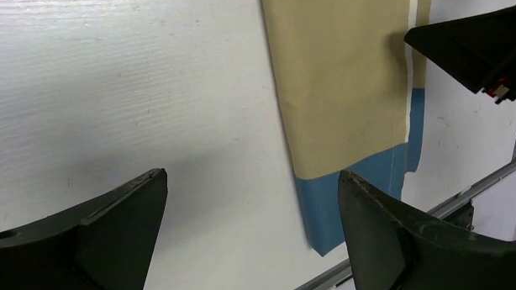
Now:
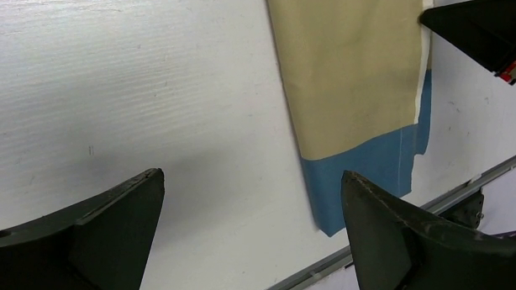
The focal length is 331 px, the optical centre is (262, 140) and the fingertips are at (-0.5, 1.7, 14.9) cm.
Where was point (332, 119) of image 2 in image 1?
[326, 138]
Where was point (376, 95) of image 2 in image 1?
[368, 114]
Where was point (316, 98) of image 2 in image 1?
[312, 117]
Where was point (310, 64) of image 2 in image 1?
[307, 83]
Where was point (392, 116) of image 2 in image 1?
[384, 135]
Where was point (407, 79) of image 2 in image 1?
[398, 98]
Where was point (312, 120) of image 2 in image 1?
[307, 139]
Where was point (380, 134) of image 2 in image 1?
[373, 154]
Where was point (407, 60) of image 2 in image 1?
[398, 79]
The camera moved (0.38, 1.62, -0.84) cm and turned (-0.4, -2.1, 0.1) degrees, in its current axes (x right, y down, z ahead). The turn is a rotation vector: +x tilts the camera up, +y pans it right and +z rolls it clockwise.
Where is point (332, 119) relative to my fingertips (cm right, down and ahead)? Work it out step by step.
Same point in image 1: (326, 138)
Lens distortion: small
With the camera's turn undone = (326, 138) rotated by (0.4, 2.1, -0.1) degrees = (339, 136)
Parallax in y = 136 - 119 = 17 px
Pixels from centre = 136 - 140 = -4 px
Depth = (focal length * move down - pixels from centre * move ahead) / parallax = (331 * 1.62 - (-4) * (-0.84)) / 17 = (536.22 - 3.36) / 17 = 532.86 / 17 = 31.3 cm
Right of the camera = (x - centre x) * depth / focal length = (332 - 262) * 31.3 / 331 = 6.6 cm
Down from the camera = (y - centre y) * depth / focal length = (119 - 140) * 31.3 / 331 = -2.0 cm
Offset = (right, down, depth) - fingertips = (6.6, -2.0, 31.3) - (-0.5, 1.7, 14.9) = (7.1, -3.7, 16.4) cm
Between the fingers? no
